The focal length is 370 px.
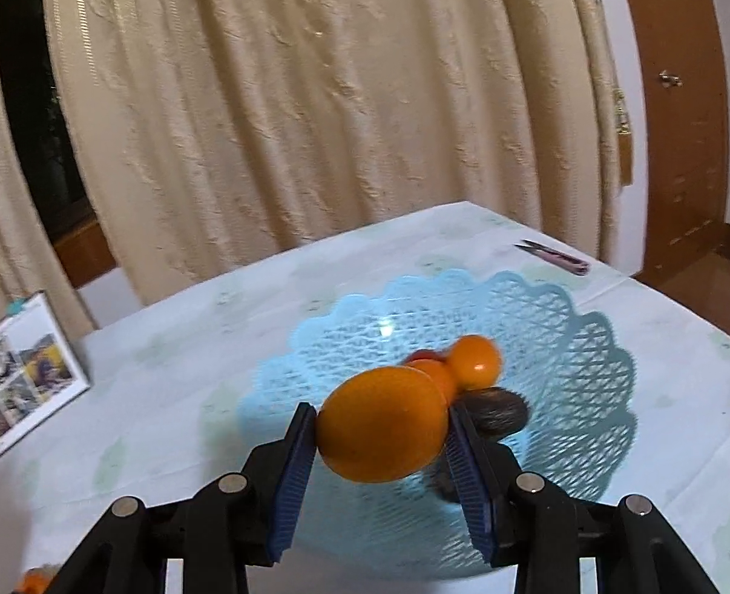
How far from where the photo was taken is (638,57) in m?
0.836

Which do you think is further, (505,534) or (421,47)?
(421,47)

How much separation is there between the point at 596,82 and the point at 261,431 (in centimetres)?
98.1

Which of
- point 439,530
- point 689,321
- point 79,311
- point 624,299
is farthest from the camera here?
point 79,311

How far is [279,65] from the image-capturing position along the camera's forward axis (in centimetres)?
61.9

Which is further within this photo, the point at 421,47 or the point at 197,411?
the point at 421,47

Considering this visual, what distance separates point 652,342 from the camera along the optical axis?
22.3 cm

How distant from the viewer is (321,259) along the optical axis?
49.3cm

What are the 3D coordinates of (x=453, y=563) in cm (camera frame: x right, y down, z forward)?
(3.2, 9.6, 10.7)

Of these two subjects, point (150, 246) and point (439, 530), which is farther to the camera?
point (150, 246)

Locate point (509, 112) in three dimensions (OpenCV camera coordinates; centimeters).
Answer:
(31.2, -41.0, 70.3)

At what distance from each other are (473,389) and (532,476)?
144 mm

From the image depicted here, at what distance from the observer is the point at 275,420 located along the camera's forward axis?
20.7 centimetres

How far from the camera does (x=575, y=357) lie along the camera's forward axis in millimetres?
197

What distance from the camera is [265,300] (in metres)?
0.439

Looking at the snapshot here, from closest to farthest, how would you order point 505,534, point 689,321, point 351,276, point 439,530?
point 505,534
point 439,530
point 689,321
point 351,276

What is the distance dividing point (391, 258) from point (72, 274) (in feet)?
2.395

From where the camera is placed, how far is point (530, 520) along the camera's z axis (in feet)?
0.199

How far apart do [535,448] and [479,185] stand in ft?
2.297

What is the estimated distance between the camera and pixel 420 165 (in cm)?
79.1

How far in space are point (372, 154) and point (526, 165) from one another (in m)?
0.369

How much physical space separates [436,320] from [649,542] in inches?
9.16

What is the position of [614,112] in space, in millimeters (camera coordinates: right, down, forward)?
(613, -475, 693)
